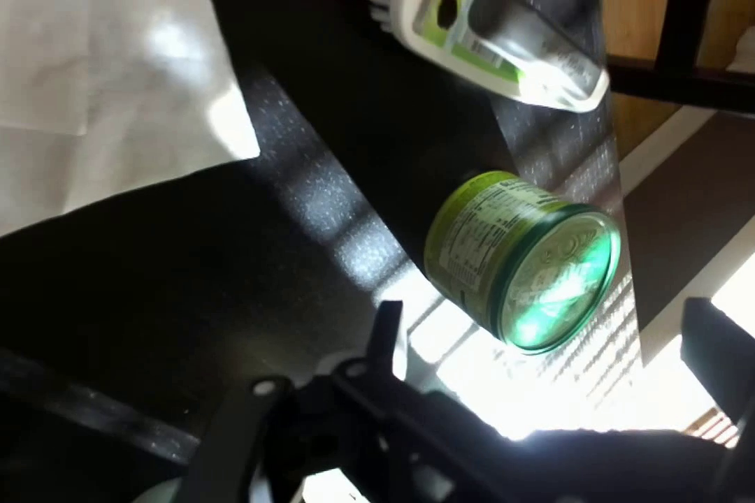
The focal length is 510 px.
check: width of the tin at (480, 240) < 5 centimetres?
nope
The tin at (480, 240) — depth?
258 millimetres
